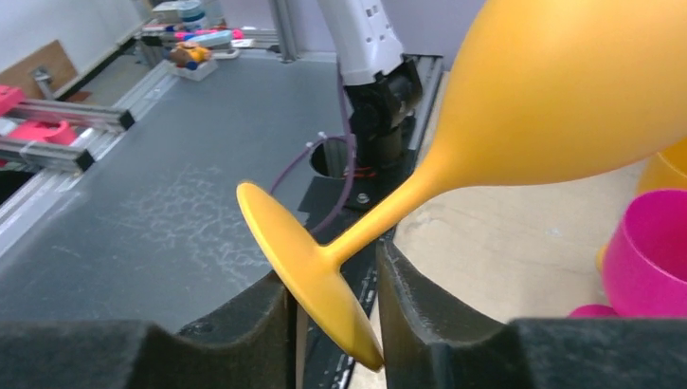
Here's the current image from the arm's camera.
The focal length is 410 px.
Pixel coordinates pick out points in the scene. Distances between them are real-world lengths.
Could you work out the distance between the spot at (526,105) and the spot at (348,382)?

34.8cm

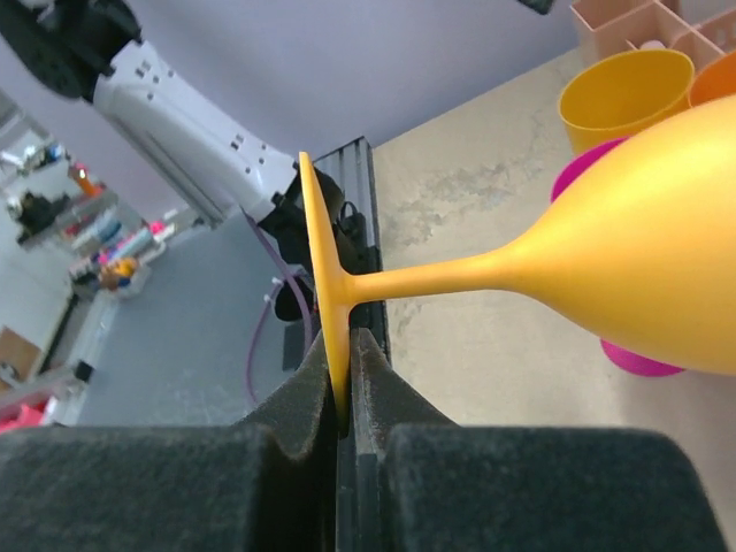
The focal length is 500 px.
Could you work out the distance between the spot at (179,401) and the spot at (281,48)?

50.5cm

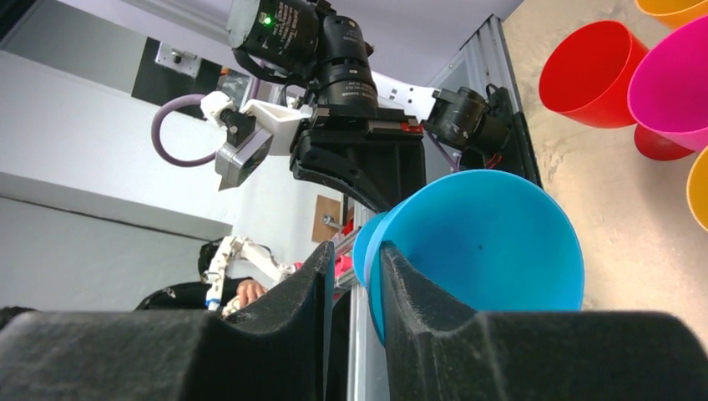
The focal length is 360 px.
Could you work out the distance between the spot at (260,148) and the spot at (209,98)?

5.0cm

